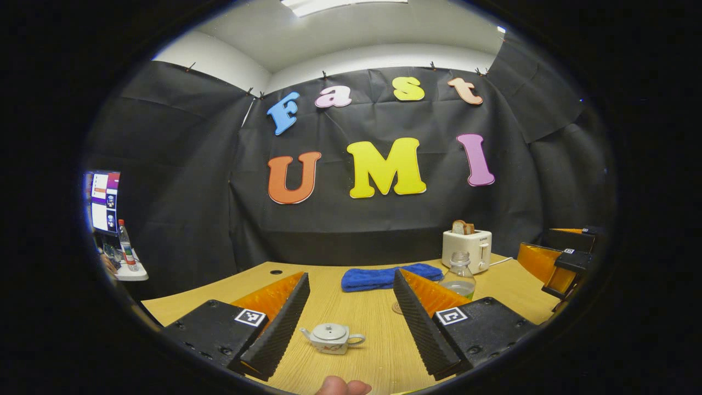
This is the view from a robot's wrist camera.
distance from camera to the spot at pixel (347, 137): 785 mm
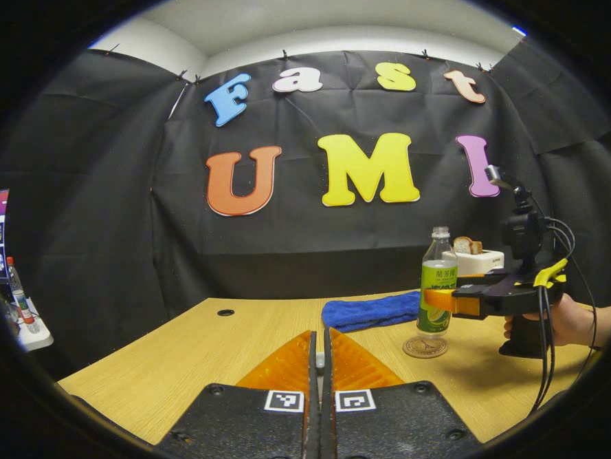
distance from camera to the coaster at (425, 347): 297 mm
